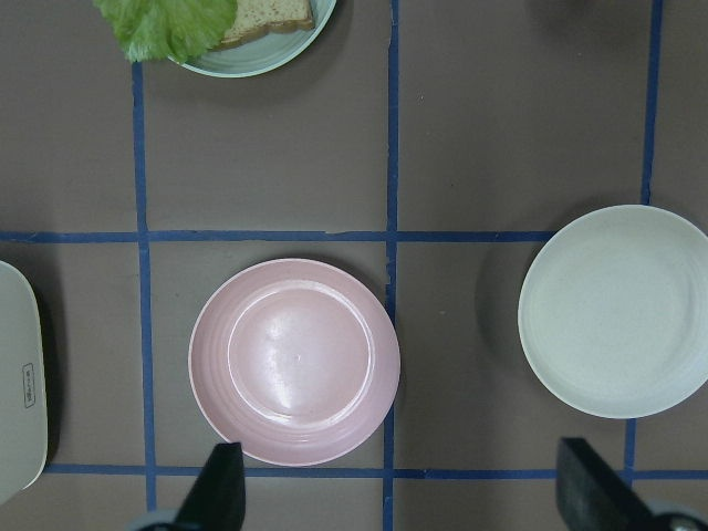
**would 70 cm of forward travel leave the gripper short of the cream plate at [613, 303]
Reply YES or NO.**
NO

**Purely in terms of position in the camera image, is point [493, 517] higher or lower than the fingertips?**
lower

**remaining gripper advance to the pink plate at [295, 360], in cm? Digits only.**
34.9

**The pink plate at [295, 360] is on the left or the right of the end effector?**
left

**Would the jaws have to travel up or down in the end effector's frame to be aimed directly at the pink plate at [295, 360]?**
down

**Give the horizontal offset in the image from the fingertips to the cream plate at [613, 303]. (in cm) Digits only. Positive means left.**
-23.4

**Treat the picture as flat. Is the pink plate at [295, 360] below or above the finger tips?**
above

